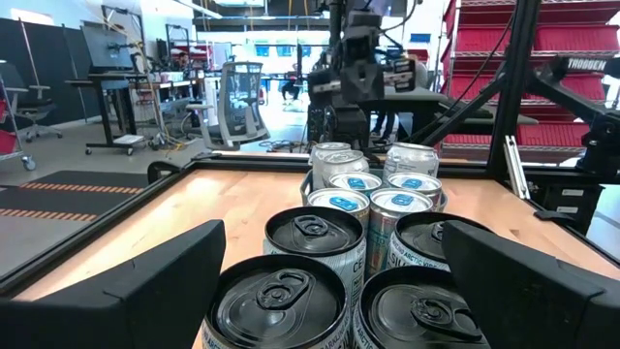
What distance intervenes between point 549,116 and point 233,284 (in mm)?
3167

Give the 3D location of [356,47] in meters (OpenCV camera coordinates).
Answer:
(0.077, -0.226, 0.543)

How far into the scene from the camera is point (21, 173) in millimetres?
3243

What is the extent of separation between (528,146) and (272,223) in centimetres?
291.6

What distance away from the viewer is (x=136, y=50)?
4313 millimetres

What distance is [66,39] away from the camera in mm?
4439

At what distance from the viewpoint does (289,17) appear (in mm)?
4890

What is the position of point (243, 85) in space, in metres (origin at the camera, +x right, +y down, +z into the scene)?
(-0.627, -0.833, 2.853)

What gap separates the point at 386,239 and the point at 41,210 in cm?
313.1

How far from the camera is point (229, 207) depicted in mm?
642

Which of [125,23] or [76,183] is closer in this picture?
[76,183]

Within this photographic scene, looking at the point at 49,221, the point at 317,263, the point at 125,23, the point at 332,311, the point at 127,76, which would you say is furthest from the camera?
the point at 125,23

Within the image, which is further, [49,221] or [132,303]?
[49,221]

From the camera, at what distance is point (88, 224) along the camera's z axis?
1.720 ft

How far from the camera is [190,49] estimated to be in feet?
16.28

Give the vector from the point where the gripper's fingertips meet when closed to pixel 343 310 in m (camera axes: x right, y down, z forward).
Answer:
(0.002, 0.034, 0.016)

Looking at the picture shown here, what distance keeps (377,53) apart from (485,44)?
2.37 metres

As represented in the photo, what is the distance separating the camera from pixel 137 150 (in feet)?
13.24

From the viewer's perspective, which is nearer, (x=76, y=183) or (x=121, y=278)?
(x=121, y=278)

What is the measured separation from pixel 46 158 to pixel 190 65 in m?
2.32

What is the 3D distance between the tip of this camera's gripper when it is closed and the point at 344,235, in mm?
74

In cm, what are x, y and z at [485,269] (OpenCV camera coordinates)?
(5.0, 2.7, 9.0)

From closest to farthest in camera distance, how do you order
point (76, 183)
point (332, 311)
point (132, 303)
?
point (132, 303) < point (332, 311) < point (76, 183)

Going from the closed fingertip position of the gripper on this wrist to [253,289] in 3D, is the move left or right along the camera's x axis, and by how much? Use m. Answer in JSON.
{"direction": "left", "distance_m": 0.035}

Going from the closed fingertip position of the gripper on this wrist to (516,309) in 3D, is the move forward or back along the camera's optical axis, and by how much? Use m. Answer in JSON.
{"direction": "back", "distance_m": 0.030}

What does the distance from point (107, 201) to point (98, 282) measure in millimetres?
3093

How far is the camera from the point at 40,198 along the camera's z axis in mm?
2692
